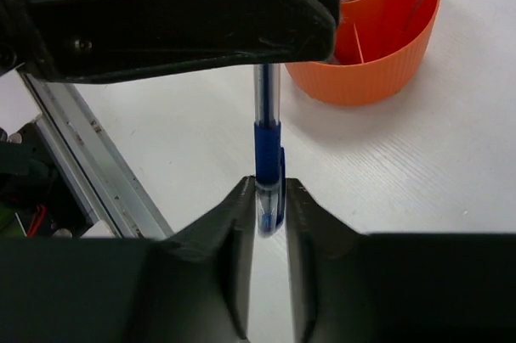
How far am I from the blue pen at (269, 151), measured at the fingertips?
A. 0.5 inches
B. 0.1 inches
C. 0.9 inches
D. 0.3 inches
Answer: C. 0.9 inches
